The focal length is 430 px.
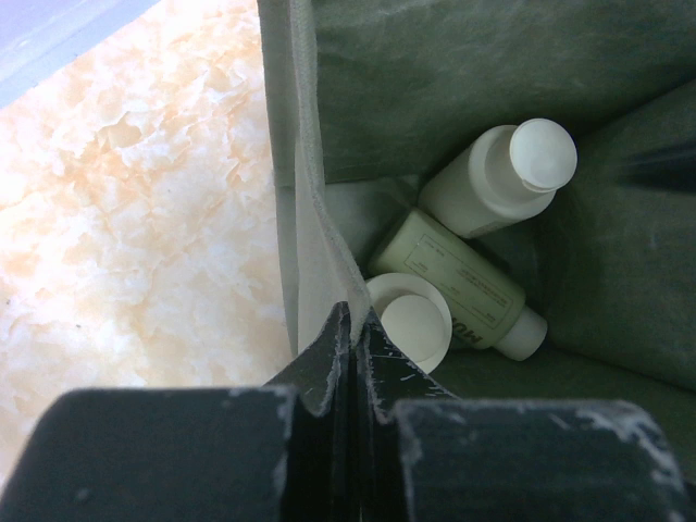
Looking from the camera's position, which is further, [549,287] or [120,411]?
[549,287]

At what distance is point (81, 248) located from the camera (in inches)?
14.34

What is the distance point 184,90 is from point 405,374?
0.39 m

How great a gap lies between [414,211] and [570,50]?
15.7 cm

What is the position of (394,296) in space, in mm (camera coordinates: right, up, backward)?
(24, -21, -253)

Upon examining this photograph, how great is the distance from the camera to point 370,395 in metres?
0.08

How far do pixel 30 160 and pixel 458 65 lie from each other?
367 mm

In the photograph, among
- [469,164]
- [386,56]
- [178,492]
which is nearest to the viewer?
[178,492]

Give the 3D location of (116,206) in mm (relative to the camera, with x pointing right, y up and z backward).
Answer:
(-209, 49, -372)

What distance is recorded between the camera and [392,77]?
0.21 m

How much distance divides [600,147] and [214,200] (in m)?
0.32

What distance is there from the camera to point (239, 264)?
382 millimetres

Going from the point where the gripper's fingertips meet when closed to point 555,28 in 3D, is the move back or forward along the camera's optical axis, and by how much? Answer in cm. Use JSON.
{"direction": "forward", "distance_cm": 4.9}

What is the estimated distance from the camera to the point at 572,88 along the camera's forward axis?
261 millimetres

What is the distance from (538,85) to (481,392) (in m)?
0.21

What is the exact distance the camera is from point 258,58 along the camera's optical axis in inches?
15.85

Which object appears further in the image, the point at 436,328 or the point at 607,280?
the point at 607,280

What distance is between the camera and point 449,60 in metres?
0.21

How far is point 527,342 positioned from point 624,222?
4.86 inches

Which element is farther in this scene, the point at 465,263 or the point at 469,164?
the point at 465,263

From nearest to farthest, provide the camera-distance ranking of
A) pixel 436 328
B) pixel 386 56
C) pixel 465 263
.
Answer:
pixel 386 56 < pixel 436 328 < pixel 465 263

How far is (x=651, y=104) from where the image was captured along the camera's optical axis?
265 mm

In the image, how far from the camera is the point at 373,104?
0.24 meters

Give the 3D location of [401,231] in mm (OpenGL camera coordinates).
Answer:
(38, 24, -338)

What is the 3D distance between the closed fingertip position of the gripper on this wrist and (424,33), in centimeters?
12.4

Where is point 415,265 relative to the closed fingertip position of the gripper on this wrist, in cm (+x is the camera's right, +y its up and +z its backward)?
(4.8, 1.6, -18.7)

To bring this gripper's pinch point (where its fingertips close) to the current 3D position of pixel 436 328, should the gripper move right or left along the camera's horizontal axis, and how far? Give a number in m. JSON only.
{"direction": "right", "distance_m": 0.047}
